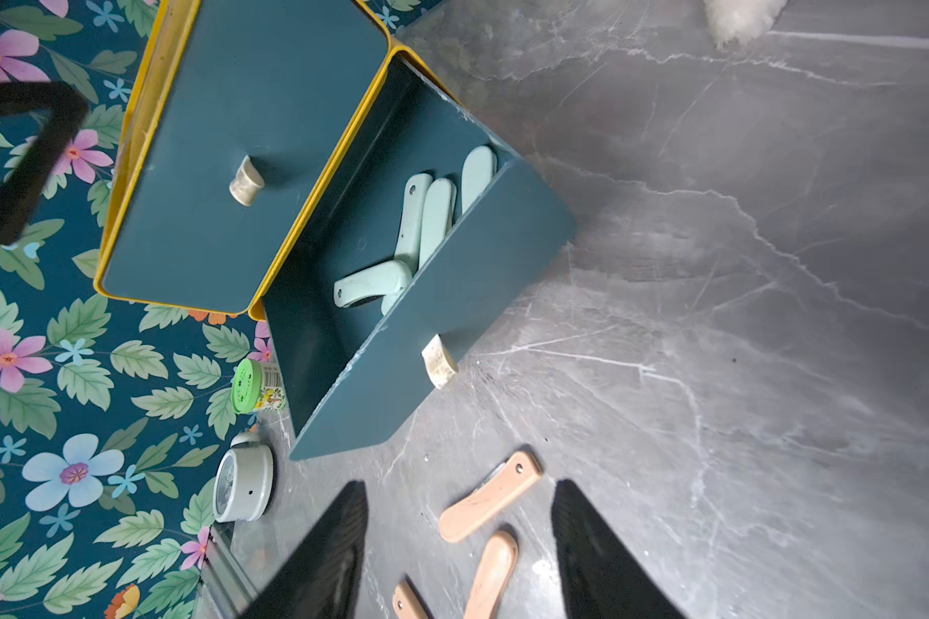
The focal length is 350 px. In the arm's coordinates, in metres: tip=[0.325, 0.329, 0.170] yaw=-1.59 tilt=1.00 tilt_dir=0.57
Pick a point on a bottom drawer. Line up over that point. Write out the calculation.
Bottom drawer: at (352, 366)
Where the gripper would land: (624, 458)
Gap right in the picture ≈ -0.073 m
Gap up in the picture ≈ 0.041 m
Picture right, in the arm's axes = (cos(yaw), sin(yaw)) = (cos(-1.59), sin(-1.59)) = (-0.019, -1.000)
Picture up, in the arm's axes = (-sin(yaw), cos(yaw)) = (1.000, -0.019)
Move = gap right × picture right + gap up × picture up = -0.073 × (-0.019, -1.000) + 0.041 × (1.000, -0.019) = (0.042, 0.072) m
New position = tip + move = (0.325, 0.329) + (0.042, 0.072) = (0.367, 0.401) m
Distance to move = √(0.042² + 0.072²) = 0.083 m
Lined up before the move (within 0.02 m)? 0.083 ≥ 0.02, so no
